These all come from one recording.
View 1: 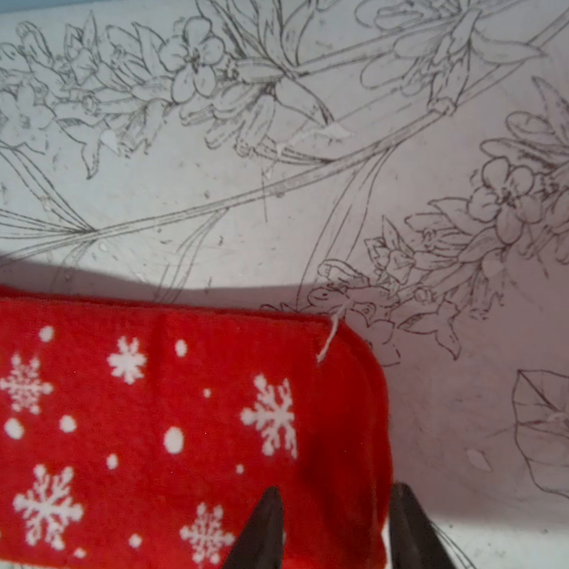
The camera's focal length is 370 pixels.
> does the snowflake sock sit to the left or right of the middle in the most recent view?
left
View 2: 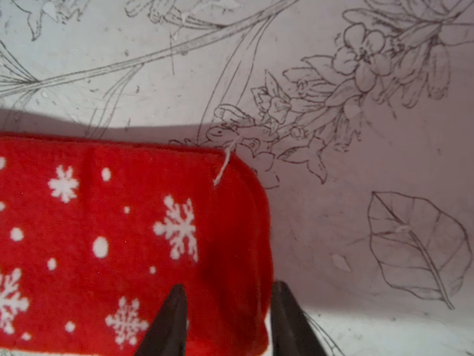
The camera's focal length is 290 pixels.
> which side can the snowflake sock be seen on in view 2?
left
